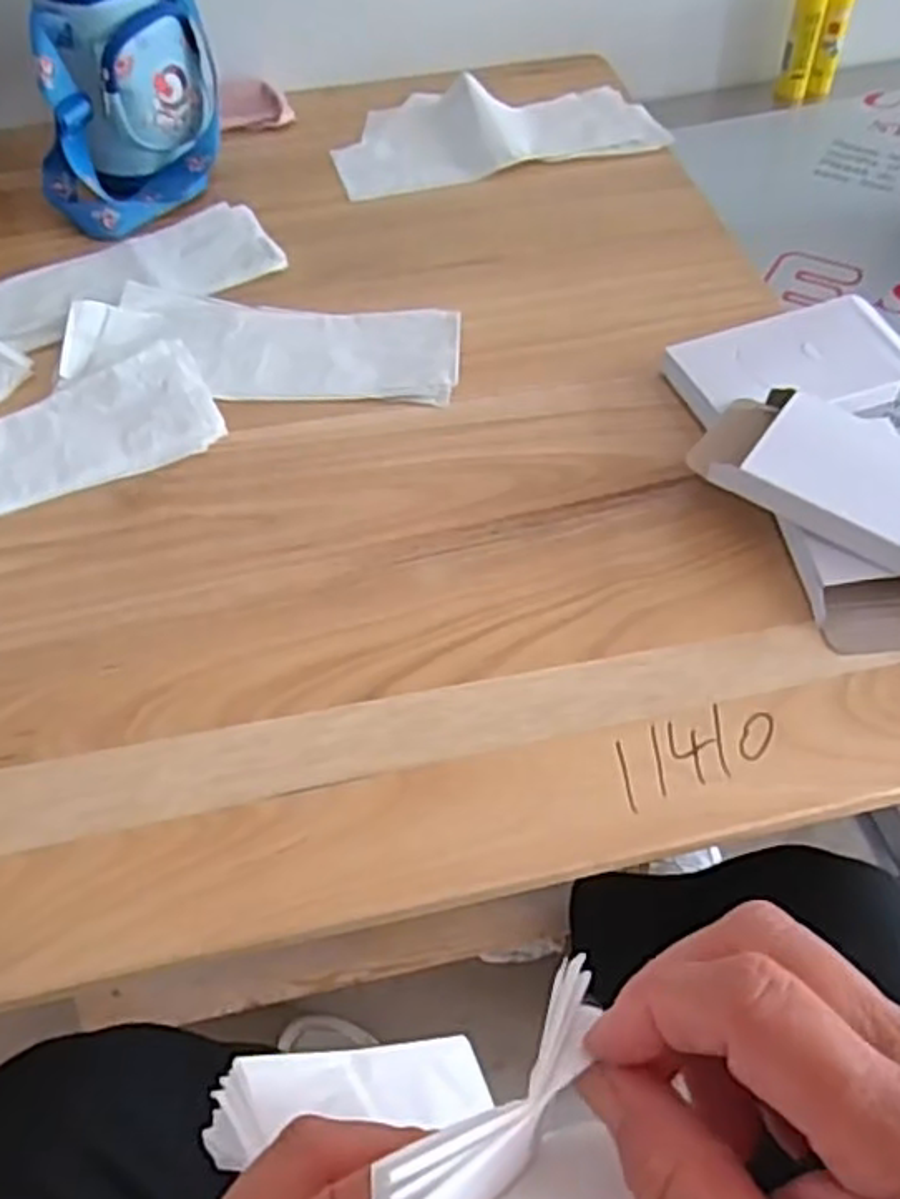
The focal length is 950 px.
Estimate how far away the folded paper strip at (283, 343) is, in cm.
65.1
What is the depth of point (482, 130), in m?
0.805
